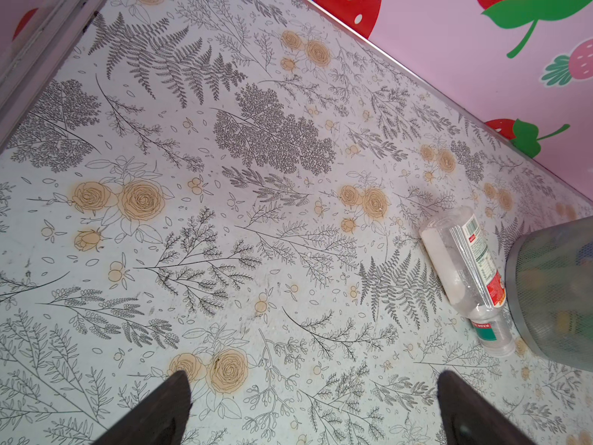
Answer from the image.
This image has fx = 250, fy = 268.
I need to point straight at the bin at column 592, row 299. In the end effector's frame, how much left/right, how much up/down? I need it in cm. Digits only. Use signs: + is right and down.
36.6, 12.7
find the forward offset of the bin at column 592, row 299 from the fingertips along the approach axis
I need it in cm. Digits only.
19.8
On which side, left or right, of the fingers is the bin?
right
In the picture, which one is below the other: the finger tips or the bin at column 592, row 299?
the finger tips
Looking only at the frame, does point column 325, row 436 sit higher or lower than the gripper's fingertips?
lower
